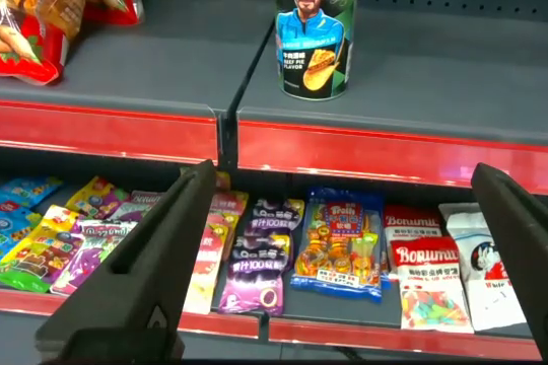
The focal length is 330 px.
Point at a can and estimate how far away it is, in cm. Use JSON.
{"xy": [314, 21], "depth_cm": 24.6}
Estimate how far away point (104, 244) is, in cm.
62.8
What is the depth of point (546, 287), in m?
0.09
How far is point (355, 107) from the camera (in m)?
0.28
